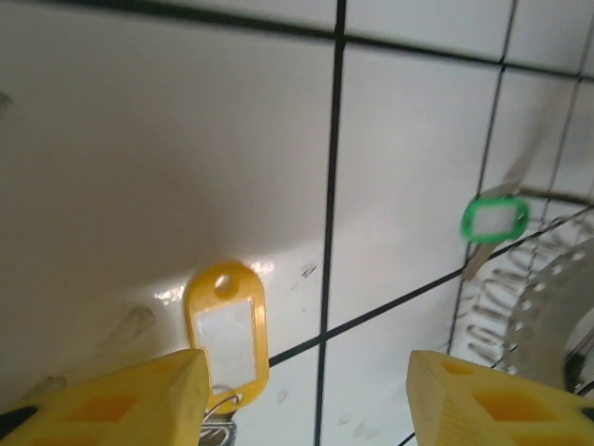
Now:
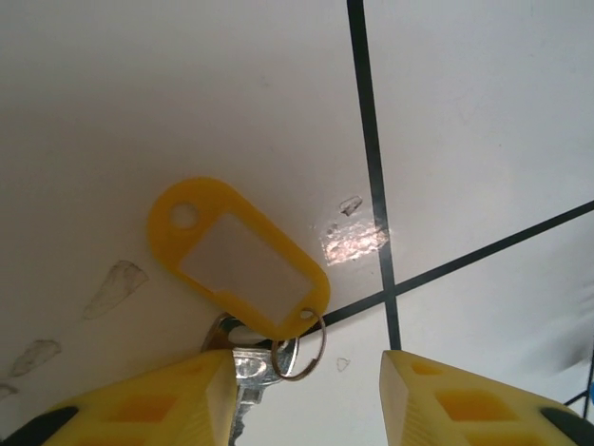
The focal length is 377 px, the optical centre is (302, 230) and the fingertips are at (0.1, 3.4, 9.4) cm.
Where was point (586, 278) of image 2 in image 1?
[441, 331]
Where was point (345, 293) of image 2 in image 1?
[294, 336]
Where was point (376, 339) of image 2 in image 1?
[309, 374]
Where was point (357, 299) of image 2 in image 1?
[301, 341]
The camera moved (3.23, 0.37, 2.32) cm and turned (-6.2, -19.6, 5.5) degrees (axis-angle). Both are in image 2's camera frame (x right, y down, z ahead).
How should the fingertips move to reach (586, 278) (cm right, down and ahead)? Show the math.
Match in image 1: (441, 331)
Lens distortion: small
Without the rotation = (441, 331) rotated by (6.2, 19.6, -5.5) degrees = (620, 282)
Parallax in x = 620 - 586 = 34 px
Pixels from centre = 620 - 302 = 318 px
Depth = (focal length * move right - pixels from centre * move ahead) / parallax = (377 * 3.23 - 318 * 2.32) / 34 = (1217.71 - 737.76) / 34 = 479.95 / 34 = 14.1 cm
Right of the camera ~ 10.8 cm
Down from the camera ~ 1.8 cm
Offset = (right, down, depth) - fingertips = (10.8, 1.8, 14.1) - (0.1, 3.4, 9.4) = (10.7, -1.6, 4.7) cm
Between the fingers? no
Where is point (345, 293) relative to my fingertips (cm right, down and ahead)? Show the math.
Match in image 1: (294, 336)
Lens distortion: small
Without the rotation = (294, 336) rotated by (6.2, 19.6, -5.5) degrees = (435, 291)
Parallax in x = 435 - 345 = 90 px
Pixels from centre = 435 - 302 = 133 px
Depth = (focal length * move right - pixels from centre * move ahead) / parallax = (377 * 3.23 - 133 * 2.32) / 90 = (1217.71 - 308.56) / 90 = 909.15 / 90 = 10.1 cm
Right of the camera = (x - centre x) * depth / focal length = (345 - 302) * 10.1 / 377 = 1.2 cm
Down from the camera = (y - centre y) * depth / focal length = (293 - 230) * 10.1 / 377 = 1.7 cm
Offset = (right, down, depth) - fingertips = (1.2, 1.7, 10.1) - (0.1, 3.4, 9.4) = (1.1, -1.7, 0.7) cm
Between the fingers? maybe
